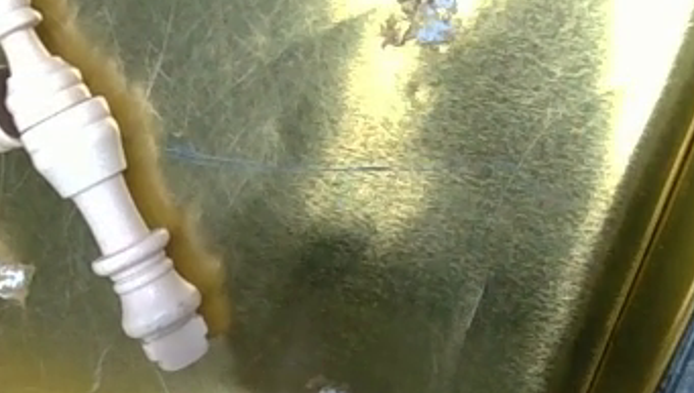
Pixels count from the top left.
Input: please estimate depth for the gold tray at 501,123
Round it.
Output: 6 in
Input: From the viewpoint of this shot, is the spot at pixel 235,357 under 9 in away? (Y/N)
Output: Y
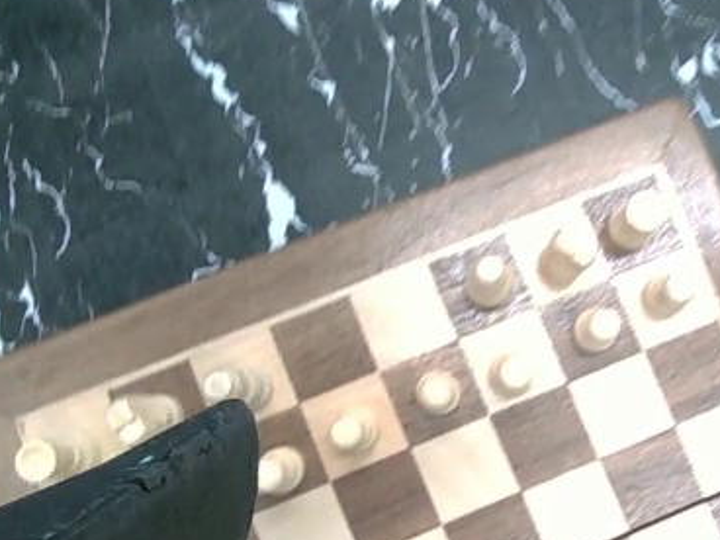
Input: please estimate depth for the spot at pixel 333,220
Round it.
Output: 13 in
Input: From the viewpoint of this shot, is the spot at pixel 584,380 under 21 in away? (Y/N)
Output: Y
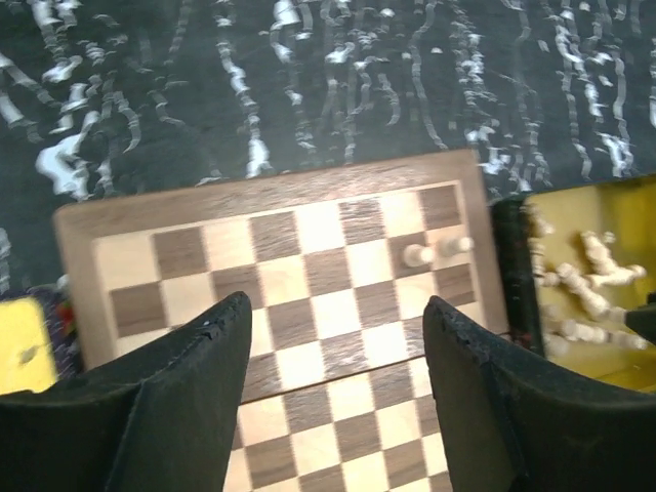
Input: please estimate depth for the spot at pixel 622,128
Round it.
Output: 15 in
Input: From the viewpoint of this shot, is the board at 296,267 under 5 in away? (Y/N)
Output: N
